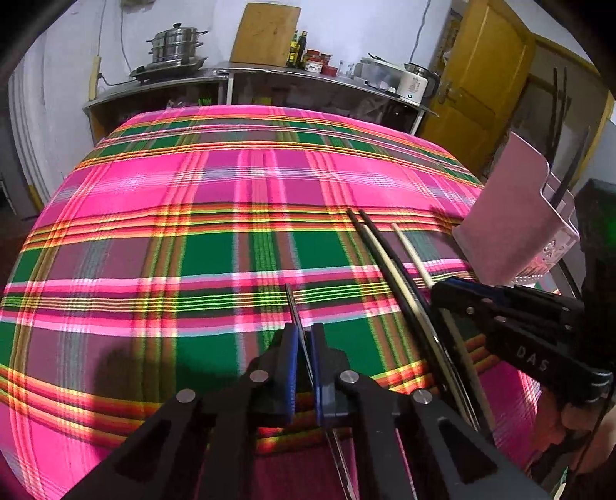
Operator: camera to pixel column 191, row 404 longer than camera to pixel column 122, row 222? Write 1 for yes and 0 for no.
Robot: 0
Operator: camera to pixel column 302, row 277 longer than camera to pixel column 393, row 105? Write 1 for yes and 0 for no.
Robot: 0
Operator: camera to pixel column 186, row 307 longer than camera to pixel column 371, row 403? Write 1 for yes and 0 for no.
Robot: 1
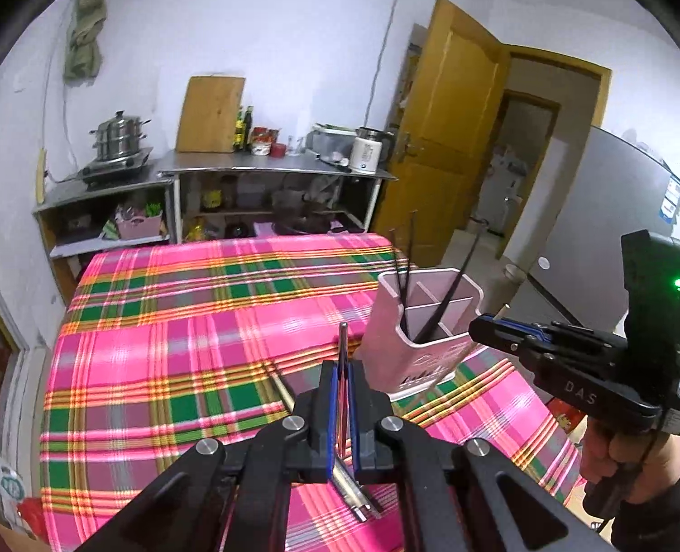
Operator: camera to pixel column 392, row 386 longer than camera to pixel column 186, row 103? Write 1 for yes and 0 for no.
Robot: 0
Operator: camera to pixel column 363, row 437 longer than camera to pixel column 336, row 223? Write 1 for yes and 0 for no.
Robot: 0
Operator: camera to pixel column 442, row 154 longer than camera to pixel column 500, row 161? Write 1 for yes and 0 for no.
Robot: 0
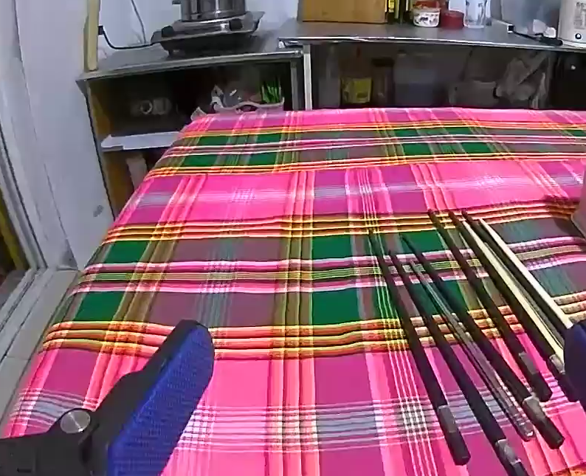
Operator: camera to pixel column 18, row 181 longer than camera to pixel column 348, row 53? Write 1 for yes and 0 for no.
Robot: 0
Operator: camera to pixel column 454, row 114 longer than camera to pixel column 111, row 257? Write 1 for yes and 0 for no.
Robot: 1
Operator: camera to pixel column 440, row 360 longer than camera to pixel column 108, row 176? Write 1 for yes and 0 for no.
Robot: 0
